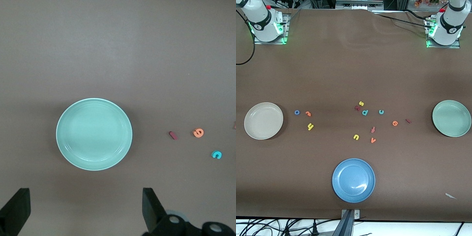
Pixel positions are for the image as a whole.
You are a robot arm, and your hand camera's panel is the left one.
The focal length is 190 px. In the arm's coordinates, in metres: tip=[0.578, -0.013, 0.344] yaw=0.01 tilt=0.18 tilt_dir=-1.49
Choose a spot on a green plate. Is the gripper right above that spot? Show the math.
Green plate: pixel (94, 134)
Where the gripper would land: (93, 109)
Offset right in the picture ≈ 0.003 m
Offset up in the picture ≈ -0.070 m
Picture right, in the arm's axes = (cos(yaw), sin(yaw)) = (cos(0.01), sin(0.01)) = (1.000, 0.010)
Picture up, in the arm's axes = (-sin(yaw), cos(yaw)) = (-0.010, 1.000)
Move = offset right × picture right + offset up × picture up = 0.003 × (1.000, 0.010) + (-0.070) × (-0.010, 1.000) = (0.004, -0.070) m
Target = tip + move = (0.578, -0.013) + (0.004, -0.070) = (0.582, -0.083) m
Length of the move = √(0.004² + (-0.070)²) = 0.070 m
Lined up (within 0.02 m)? 0.070 ≥ 0.02, so no
